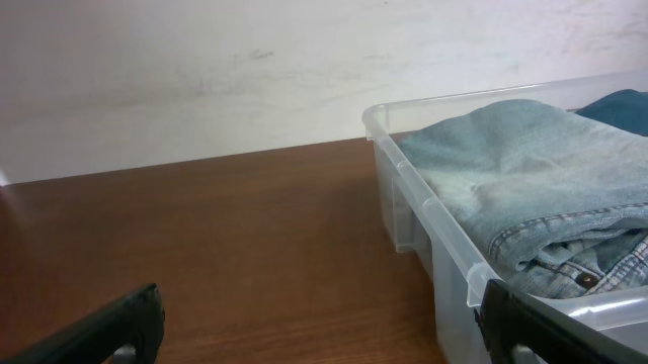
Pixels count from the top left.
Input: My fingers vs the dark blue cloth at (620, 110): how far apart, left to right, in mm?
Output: Right by 309 millimetres.
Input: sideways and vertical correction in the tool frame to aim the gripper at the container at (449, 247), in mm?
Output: Right by 62 millimetres, down by 28 millimetres.
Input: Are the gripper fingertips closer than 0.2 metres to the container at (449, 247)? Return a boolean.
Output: True
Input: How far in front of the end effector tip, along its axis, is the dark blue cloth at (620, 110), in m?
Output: 0.270 metres.
